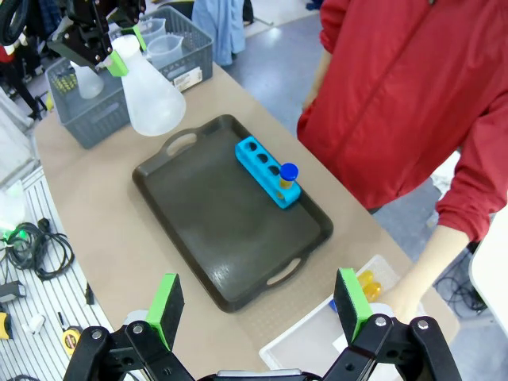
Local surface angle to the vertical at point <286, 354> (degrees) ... 89
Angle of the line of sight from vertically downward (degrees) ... 25
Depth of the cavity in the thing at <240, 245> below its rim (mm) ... 21
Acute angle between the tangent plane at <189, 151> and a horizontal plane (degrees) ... 0
